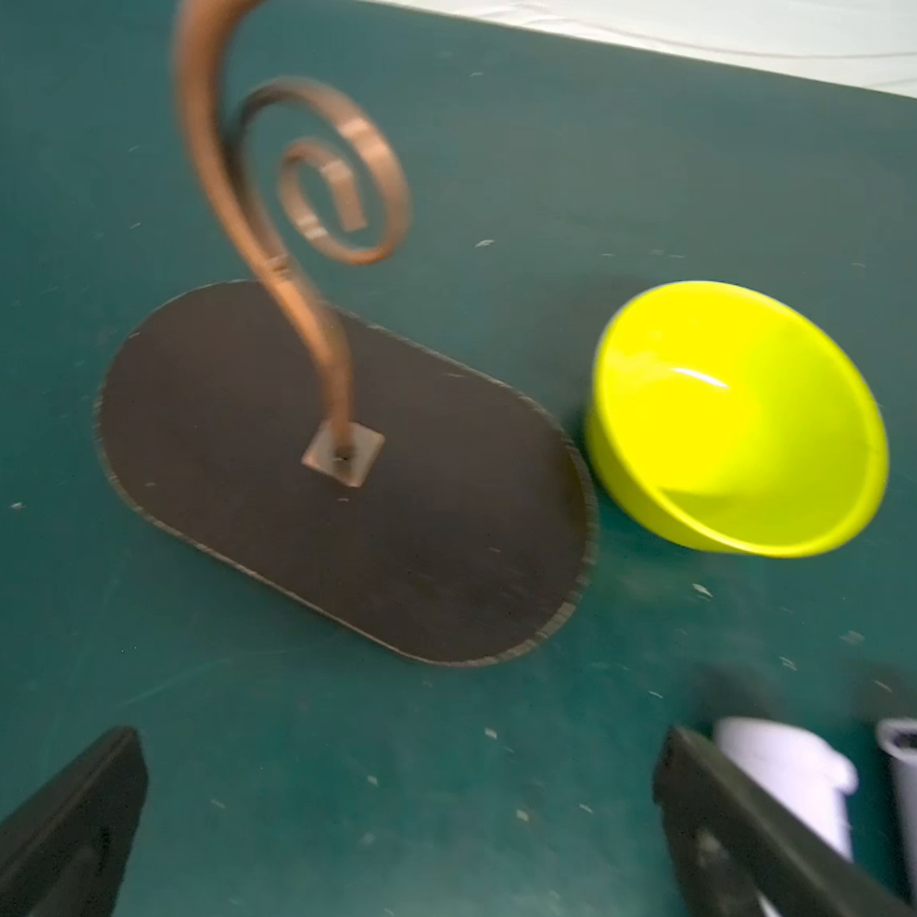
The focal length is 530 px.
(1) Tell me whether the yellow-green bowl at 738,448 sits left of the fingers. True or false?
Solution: False
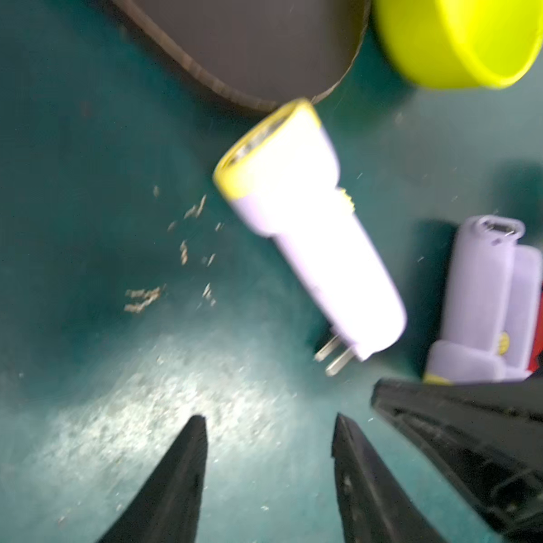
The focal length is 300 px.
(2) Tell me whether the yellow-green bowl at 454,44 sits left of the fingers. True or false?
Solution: False
